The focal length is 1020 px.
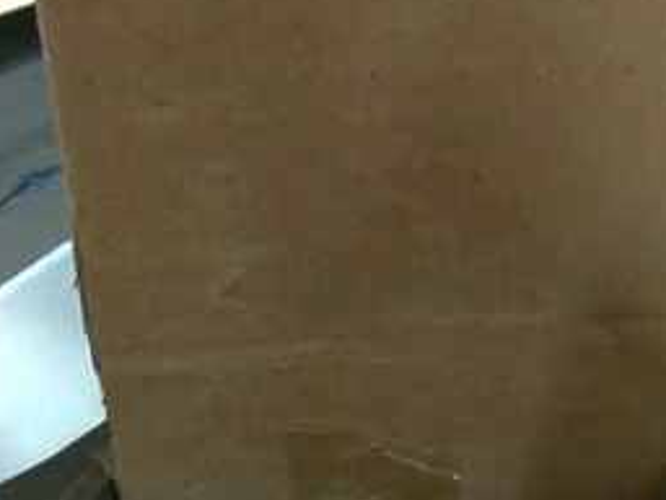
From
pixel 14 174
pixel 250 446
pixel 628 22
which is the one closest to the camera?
pixel 628 22

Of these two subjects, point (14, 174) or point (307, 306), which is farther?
point (14, 174)

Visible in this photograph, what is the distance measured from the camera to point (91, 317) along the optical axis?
0.094m

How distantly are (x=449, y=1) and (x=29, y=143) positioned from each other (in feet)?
0.938

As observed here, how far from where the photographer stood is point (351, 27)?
0.080 metres

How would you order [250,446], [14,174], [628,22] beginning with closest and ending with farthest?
[628,22], [250,446], [14,174]

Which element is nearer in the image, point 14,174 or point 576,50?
point 576,50

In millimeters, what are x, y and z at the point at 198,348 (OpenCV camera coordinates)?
(-12, 9, 95)

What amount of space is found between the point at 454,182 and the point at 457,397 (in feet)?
0.075

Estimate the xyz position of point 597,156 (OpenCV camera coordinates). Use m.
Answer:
(0.023, -0.008, 0.085)

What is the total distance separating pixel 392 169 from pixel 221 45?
17 mm

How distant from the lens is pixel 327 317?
9.3 centimetres

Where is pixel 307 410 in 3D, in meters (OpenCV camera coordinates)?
(-0.002, 0.016, 0.098)

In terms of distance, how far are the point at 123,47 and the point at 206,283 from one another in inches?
0.87

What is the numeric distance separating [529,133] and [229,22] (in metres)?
0.026

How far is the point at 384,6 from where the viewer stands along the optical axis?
0.261 feet

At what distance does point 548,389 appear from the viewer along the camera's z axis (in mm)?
97

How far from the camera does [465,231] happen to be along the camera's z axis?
0.089 meters

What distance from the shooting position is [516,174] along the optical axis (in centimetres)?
8.6

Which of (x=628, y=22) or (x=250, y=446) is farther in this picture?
(x=250, y=446)

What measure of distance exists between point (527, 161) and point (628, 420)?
0.101ft

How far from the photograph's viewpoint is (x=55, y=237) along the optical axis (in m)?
0.412

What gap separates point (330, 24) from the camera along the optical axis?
0.263 feet
